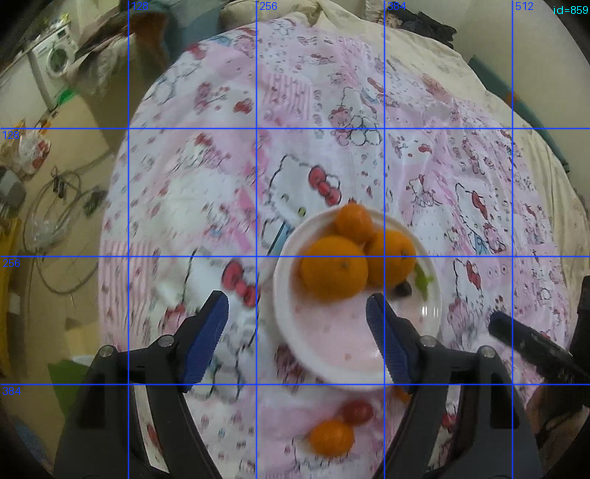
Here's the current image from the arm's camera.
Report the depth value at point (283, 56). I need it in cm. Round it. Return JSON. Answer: {"result_cm": 35}
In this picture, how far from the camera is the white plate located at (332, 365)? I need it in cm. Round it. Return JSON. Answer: {"result_cm": 19}
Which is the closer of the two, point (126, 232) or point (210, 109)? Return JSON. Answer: {"result": "point (126, 232)"}
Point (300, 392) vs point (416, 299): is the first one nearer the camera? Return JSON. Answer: {"result": true}
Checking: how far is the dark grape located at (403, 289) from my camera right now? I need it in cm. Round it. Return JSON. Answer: {"result_cm": 23}
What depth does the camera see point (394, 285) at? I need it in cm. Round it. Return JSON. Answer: {"result_cm": 23}
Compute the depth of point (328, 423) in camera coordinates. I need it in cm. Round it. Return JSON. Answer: {"result_cm": 16}
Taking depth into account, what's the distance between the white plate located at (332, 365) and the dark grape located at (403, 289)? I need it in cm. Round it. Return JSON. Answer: {"result_cm": 12}
